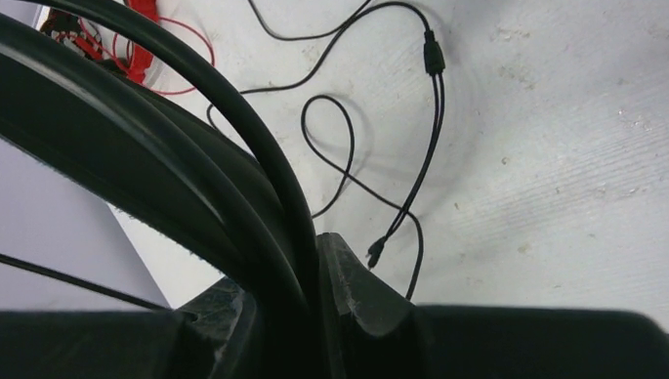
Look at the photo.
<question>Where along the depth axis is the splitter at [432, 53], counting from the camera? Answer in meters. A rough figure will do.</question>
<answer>0.35</answer>
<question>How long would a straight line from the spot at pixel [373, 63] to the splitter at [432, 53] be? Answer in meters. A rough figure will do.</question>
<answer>0.06</answer>
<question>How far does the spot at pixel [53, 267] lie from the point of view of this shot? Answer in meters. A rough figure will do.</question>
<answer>0.73</answer>
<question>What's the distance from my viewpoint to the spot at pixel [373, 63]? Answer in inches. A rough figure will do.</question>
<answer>15</answer>
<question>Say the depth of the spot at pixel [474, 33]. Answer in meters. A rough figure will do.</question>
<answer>0.33</answer>
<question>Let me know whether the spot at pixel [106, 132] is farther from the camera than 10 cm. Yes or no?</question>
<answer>No.</answer>
